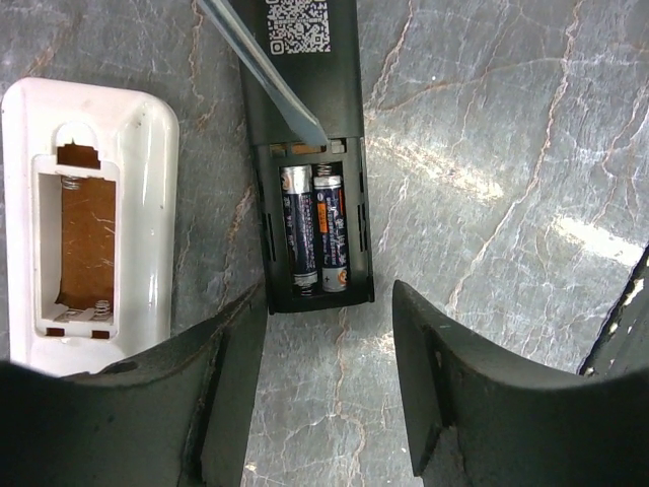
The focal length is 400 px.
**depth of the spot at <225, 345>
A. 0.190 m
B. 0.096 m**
B.

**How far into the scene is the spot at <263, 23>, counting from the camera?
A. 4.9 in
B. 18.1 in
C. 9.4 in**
A.

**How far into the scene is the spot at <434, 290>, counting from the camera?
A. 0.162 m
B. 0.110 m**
A.

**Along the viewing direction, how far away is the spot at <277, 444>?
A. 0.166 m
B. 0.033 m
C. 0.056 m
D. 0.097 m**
A.

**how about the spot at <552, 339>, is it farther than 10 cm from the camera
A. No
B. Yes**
B.

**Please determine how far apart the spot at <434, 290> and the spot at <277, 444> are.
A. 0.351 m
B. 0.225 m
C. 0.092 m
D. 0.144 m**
C.

